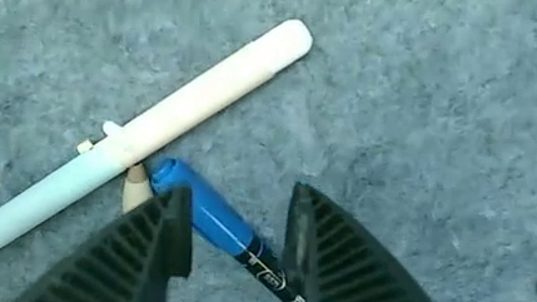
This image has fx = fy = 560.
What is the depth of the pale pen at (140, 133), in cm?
17.2
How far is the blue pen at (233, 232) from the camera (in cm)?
19.2
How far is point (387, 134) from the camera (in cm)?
18.3
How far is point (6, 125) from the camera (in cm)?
18.4
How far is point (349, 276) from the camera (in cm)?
9.7
